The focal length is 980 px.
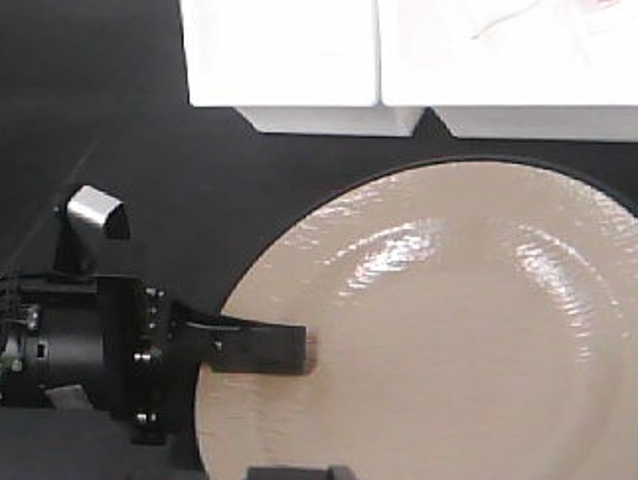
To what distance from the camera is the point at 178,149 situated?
0.741m

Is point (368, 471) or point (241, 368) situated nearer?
point (368, 471)

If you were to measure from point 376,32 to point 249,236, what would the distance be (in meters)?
0.156

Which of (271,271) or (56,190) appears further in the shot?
(56,190)

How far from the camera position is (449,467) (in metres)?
0.404

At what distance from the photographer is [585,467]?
374mm

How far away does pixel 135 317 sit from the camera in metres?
0.432

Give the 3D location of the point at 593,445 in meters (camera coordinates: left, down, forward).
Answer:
(-0.103, 0.078, 0.377)

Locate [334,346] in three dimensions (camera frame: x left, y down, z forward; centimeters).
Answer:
(-0.8, 5.2, 47.4)

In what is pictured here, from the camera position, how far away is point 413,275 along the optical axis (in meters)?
0.480

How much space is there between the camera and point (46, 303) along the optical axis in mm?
444

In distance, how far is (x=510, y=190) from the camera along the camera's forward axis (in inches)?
18.49

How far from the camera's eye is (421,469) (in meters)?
0.410

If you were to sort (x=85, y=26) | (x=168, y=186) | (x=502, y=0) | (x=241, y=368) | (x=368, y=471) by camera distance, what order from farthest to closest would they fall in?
(x=85, y=26)
(x=168, y=186)
(x=502, y=0)
(x=241, y=368)
(x=368, y=471)

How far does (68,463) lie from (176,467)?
3.35 inches

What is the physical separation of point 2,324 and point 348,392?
0.532 ft

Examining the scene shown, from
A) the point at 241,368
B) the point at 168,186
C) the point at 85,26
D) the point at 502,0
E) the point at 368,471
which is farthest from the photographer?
the point at 85,26

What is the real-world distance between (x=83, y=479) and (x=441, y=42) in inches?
12.60

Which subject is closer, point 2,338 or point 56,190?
point 2,338

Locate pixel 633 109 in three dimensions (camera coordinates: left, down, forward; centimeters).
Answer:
(-15.4, -6.4, 50.6)

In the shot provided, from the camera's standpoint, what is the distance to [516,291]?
0.444 meters

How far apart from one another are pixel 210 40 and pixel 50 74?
333 mm

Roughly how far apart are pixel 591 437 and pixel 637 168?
19.3 cm
